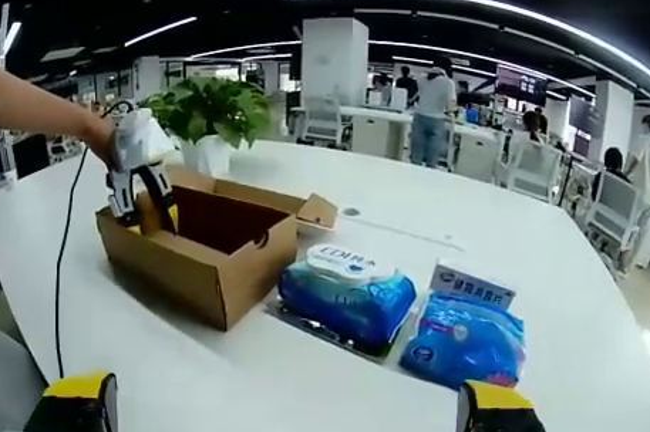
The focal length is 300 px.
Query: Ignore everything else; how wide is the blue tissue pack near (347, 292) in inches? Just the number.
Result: 3.6
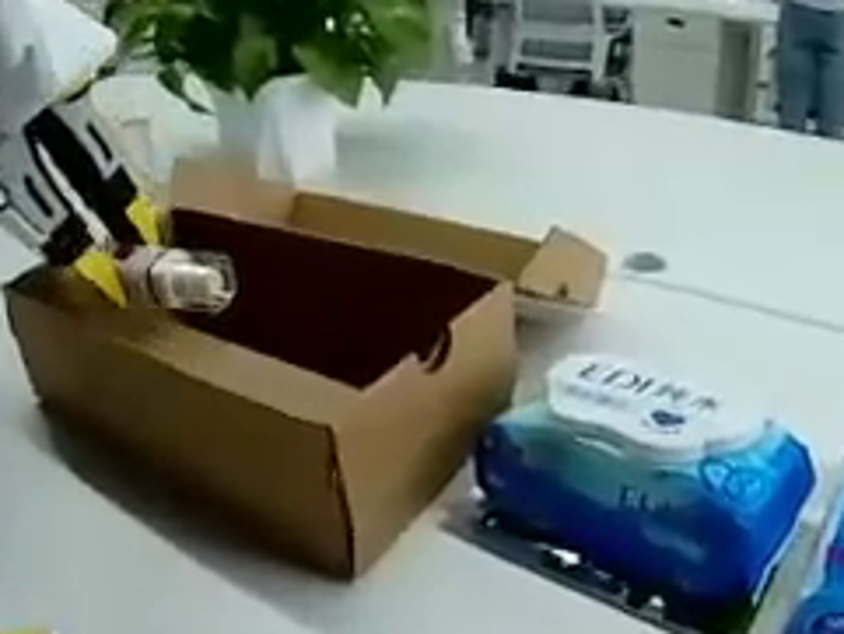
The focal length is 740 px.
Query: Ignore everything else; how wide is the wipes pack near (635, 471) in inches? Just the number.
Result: 3.6
